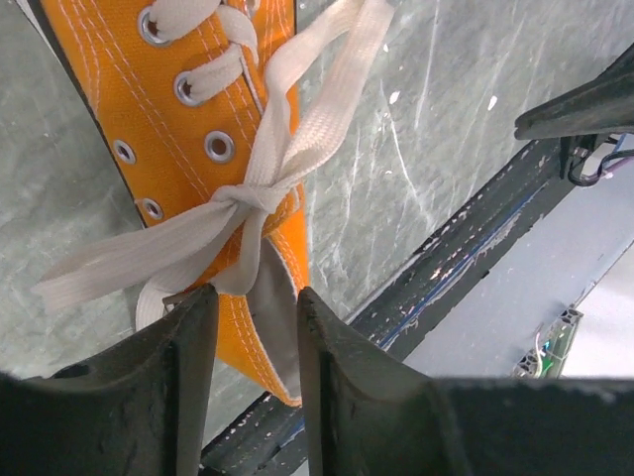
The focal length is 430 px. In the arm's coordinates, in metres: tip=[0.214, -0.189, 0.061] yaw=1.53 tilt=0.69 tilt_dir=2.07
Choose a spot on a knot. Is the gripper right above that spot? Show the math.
Knot: pixel (262, 197)
Spot straight below the gripper: (183, 221)
Error right in the picture ≈ -0.007 m (measured in the arm's xy plane; from this camera angle, the point appears right of the landing spot)
Error up in the picture ≈ 0.043 m
Picture right, in the arm's axes = (cos(yaw), sin(yaw)) = (cos(1.53), sin(1.53)) = (0.041, 0.999)
Picture up, in the arm's axes = (-sin(yaw), cos(yaw)) = (-0.999, 0.041)
Move = error right * picture right + error up * picture up = -0.007 * (0.041, 0.999) + 0.043 * (-0.999, 0.041) = (-0.043, -0.005) m
Goal = tip + move = (0.214, -0.189) + (-0.043, -0.005) = (0.171, -0.194) m
Length of the move = sqrt((-0.043)^2 + (-0.005)^2) = 0.043 m
Lined up (within 0.02 m)? 0.043 >= 0.02, so no
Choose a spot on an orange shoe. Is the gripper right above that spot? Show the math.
Orange shoe: pixel (186, 68)
Spot straight below the gripper: (183, 221)
Error right in the picture ≈ -0.015 m
Error up in the picture ≈ 0.072 m
Picture right, in the arm's axes = (cos(yaw), sin(yaw)) = (cos(1.53), sin(1.53)) = (0.041, 0.999)
Picture up, in the arm's axes = (-sin(yaw), cos(yaw)) = (-0.999, 0.041)
Move = error right * picture right + error up * picture up = -0.015 * (0.041, 0.999) + 0.072 * (-0.999, 0.041) = (-0.073, -0.012) m
Goal = tip + move = (0.214, -0.189) + (-0.073, -0.012) = (0.141, -0.201) m
Length of the move = sqrt((-0.073)^2 + (-0.012)^2) = 0.074 m
Lined up (within 0.02 m)? 0.074 >= 0.02, so no
